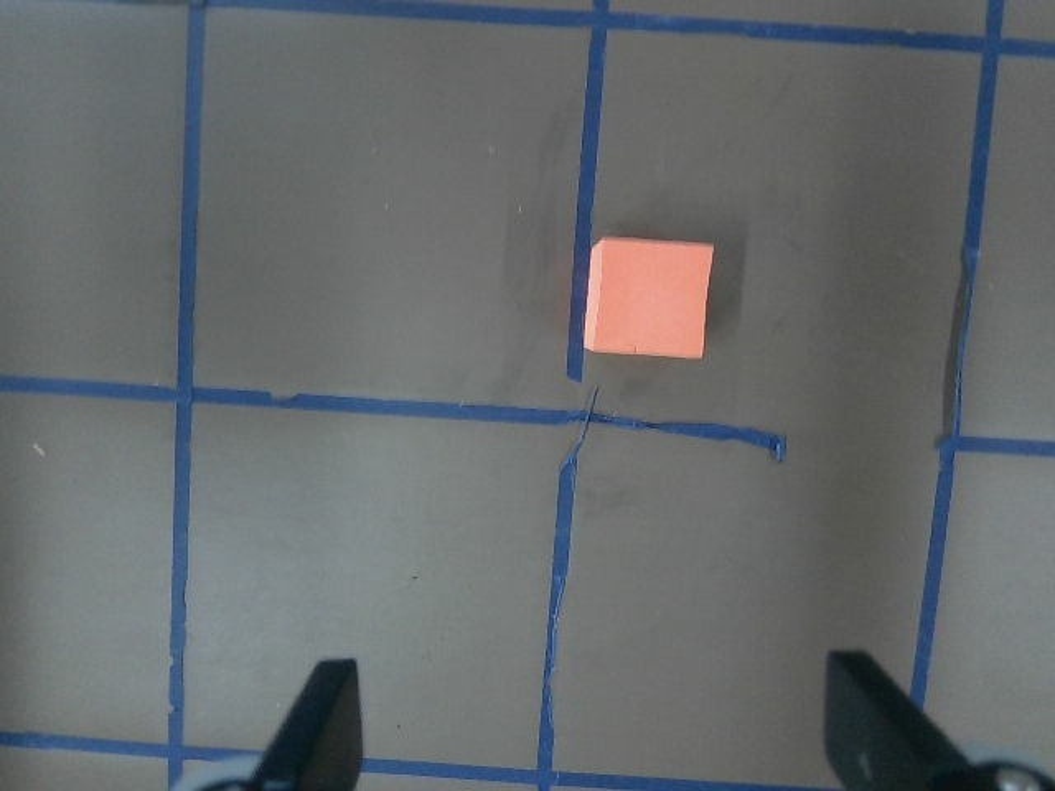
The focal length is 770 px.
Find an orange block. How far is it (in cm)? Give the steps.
Pixel: (647, 304)
Edges: (644, 353), (652, 241)
Apparent size = √((652 − 644)² + (353 − 241)²) = 112 px
Actual size ≈ 6.0 cm
Depth = focal length × actual size / apparent size = 770 × 6.0 / 112 = 41.2 cm
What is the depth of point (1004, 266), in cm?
46.9
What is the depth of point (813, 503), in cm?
48.5
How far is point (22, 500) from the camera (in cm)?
49.2
